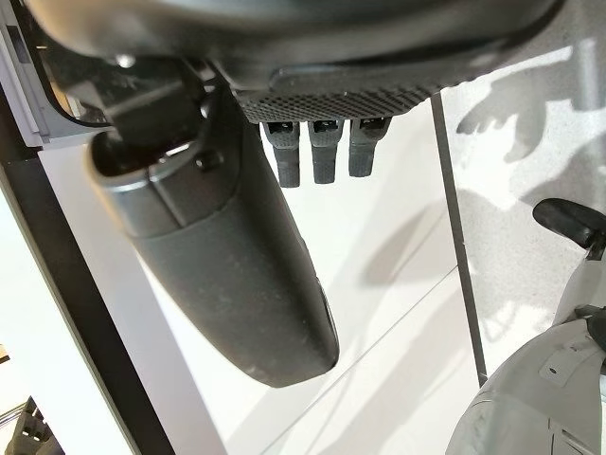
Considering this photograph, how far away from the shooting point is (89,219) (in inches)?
10.37

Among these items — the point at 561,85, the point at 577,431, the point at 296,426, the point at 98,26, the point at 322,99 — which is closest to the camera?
the point at 98,26

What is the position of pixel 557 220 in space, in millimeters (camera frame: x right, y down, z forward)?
(532, -35, 598)

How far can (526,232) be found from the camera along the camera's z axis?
66.1 cm

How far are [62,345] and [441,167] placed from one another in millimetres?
795

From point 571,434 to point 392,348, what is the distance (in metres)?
0.37

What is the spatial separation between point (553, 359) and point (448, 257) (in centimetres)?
51.1

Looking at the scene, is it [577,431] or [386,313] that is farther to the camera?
[386,313]

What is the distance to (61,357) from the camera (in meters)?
0.23

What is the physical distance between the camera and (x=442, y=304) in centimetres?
69.2

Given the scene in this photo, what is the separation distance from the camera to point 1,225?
214mm

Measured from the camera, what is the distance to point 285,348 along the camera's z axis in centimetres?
7.5

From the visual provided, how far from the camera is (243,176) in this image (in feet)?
0.18

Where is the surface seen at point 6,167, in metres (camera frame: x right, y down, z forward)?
(-0.236, -0.055, 0.223)

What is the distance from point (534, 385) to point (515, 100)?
606mm

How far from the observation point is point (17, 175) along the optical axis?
0.23 meters

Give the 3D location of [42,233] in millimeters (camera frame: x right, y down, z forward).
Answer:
(-216, -3, 235)

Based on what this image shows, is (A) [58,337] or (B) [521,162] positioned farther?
(B) [521,162]

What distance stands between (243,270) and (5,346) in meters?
0.27

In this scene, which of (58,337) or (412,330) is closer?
(58,337)

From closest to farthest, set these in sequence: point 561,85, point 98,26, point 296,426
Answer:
point 98,26 → point 296,426 → point 561,85

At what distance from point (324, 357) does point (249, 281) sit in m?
0.04

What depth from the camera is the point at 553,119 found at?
0.57 meters
